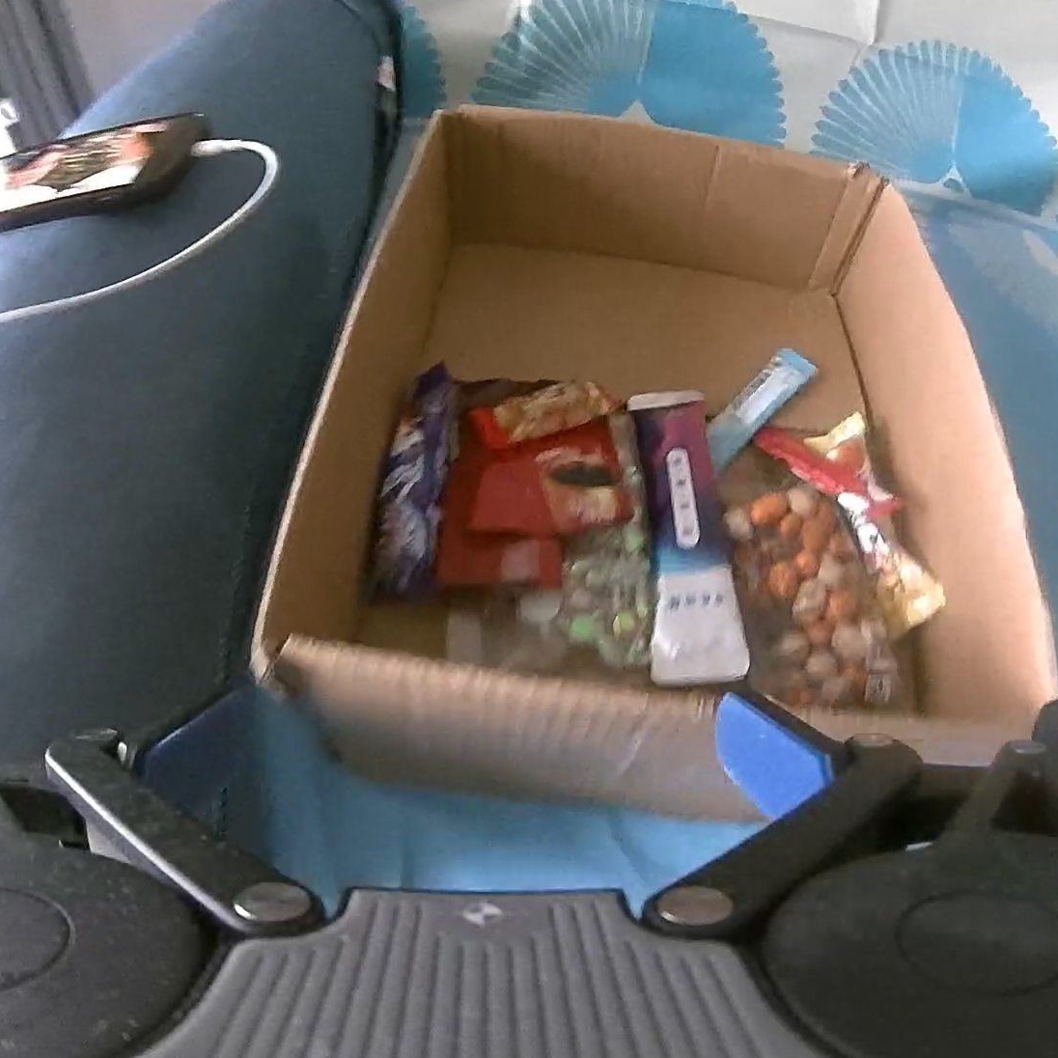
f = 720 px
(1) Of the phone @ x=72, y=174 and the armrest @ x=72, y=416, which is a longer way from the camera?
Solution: The phone is more distant.
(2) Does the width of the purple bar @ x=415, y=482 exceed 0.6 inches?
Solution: yes
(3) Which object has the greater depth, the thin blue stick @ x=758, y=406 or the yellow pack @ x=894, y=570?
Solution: That's the thin blue stick.
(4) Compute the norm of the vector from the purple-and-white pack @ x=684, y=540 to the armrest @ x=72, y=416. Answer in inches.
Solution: Close to 10.3 inches.
